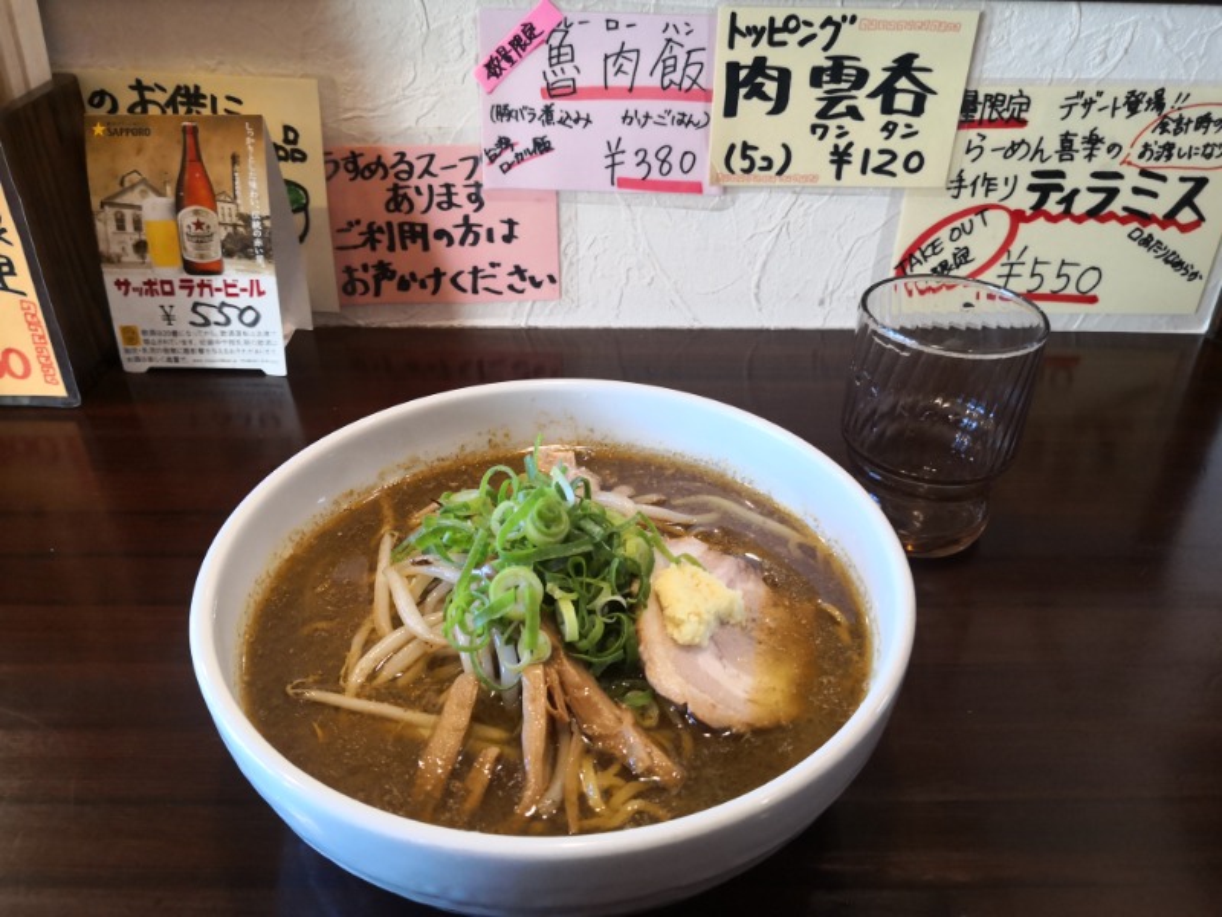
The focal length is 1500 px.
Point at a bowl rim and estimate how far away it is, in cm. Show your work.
Pixel: (518, 842)
Edge pixels: (194, 659), (903, 671)
Apparent size = sqrt((903 - 194)^2 + (671 - 659)^2) = 709 px
Physical size: about 20.1 cm
Depth = focal length * physical size / apparent size = 1500 * 20.1 / 709 = 42.5 cm
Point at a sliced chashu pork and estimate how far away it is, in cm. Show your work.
Pixel: (732, 651)
Edge pixels: (654, 570), (792, 719)
Apparent size = sqrt((792 - 654)^2 + (719 - 570)^2) = 203 px
Physical size: about 6.7 cm
Depth = focal length * physical size / apparent size = 1500 * 6.7 / 203 = 49.5 cm
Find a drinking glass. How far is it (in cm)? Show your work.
Pixel: (940, 401)
Edge pixels: (918, 554), (955, 278)
Apparent size = sqrt((955 - 918)^2 + (554 - 278)^2) = 278 px
Physical size: about 11.2 cm
Depth = focal length * physical size / apparent size = 1500 * 11.2 / 278 = 60.4 cm
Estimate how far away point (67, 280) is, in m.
0.66
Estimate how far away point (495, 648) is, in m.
0.49
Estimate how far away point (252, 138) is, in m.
0.64
